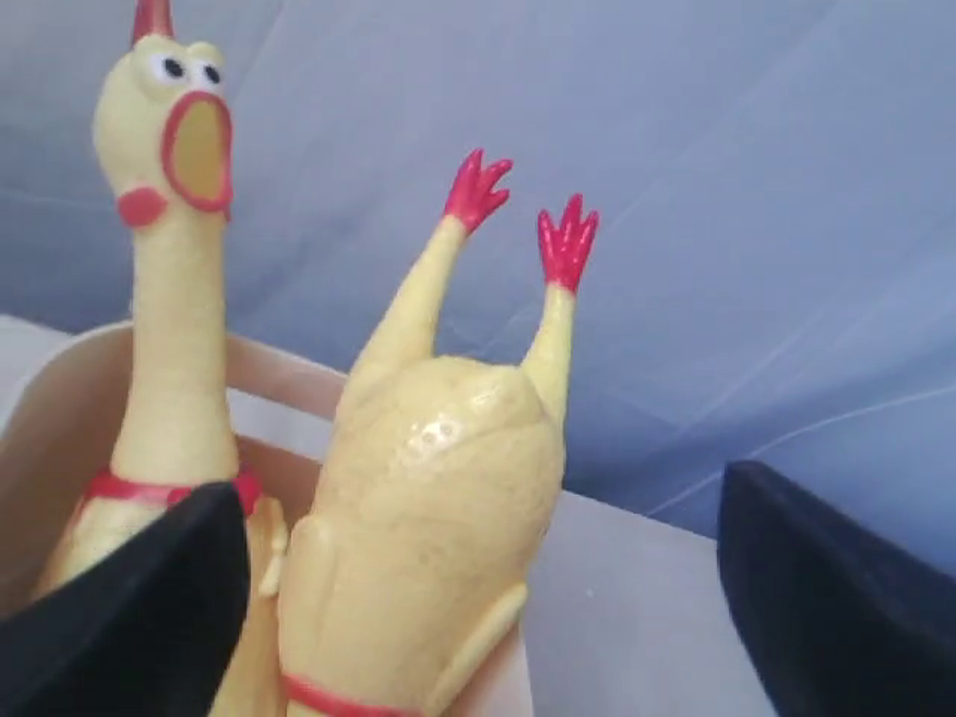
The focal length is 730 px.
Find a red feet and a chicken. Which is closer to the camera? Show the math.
Red feet: at (466, 190), depth ≈ 32.6 cm
Chicken: at (413, 548), depth ≈ 22.9 cm
Comparison: 22.9 < 32.6
Answer: chicken
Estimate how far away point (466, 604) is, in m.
0.237
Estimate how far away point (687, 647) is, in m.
0.564
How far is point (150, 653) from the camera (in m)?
0.089
